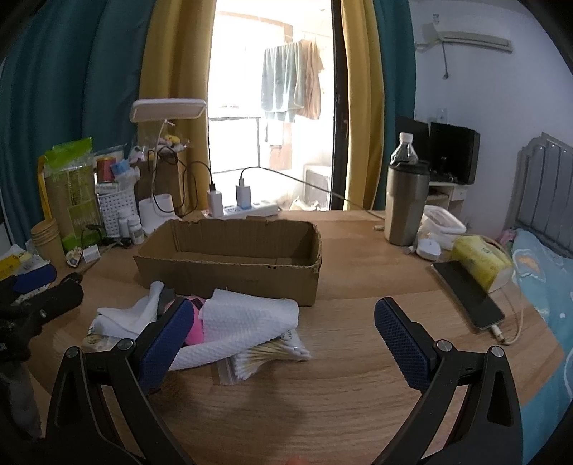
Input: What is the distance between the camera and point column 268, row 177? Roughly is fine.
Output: 203 cm.
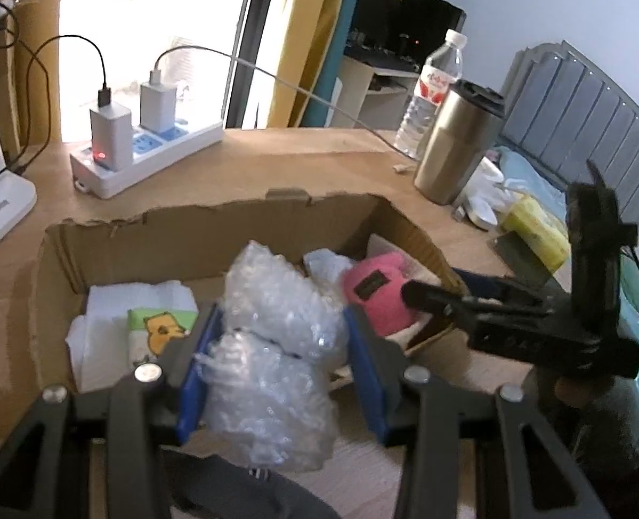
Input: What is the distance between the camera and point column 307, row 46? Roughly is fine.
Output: 82 cm.
